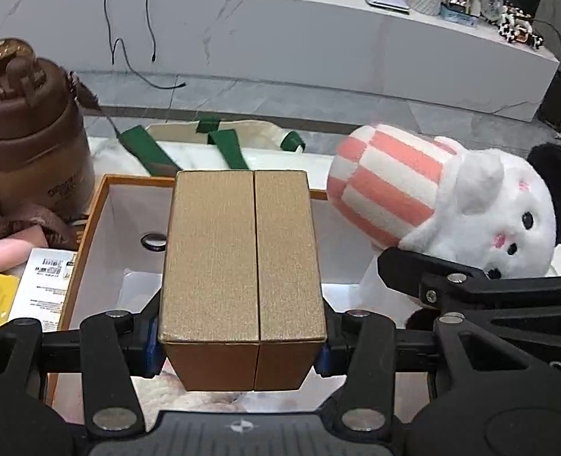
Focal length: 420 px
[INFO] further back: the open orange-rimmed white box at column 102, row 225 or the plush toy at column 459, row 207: the open orange-rimmed white box
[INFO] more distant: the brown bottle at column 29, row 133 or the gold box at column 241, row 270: the brown bottle
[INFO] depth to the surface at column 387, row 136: 17.0 centimetres
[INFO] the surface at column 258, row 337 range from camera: 9.9 centimetres
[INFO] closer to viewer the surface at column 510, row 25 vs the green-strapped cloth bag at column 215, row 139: the green-strapped cloth bag at column 215, row 139
